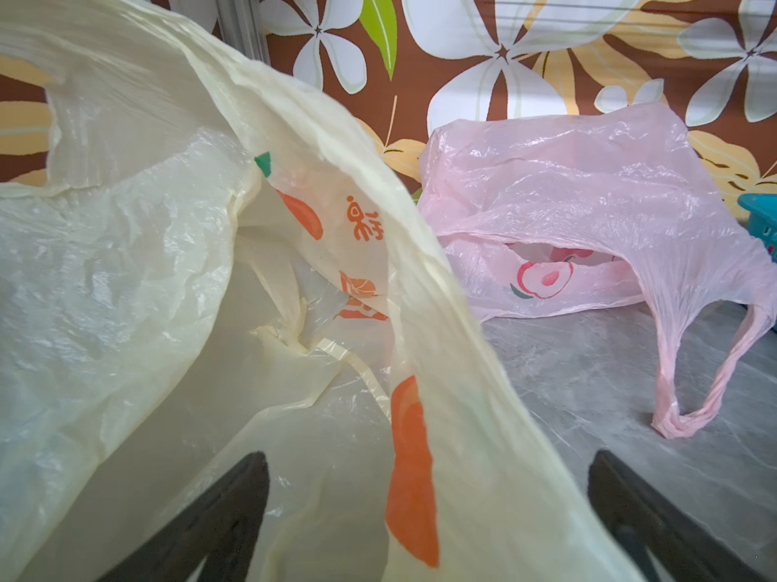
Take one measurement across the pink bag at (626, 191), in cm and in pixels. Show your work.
Actual size ≈ 23.4 cm
Edge pixels: (547, 316), (675, 115)
Apparent size = √((675 − 547)² + (316 − 115)²) = 238 px
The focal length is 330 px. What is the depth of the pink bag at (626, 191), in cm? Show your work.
Depth = focal length × actual size ÷ apparent size = 330 × 23.4 ÷ 238 = 32.4 cm
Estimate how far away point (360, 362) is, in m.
0.281
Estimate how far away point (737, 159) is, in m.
0.418
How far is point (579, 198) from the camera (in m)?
0.331
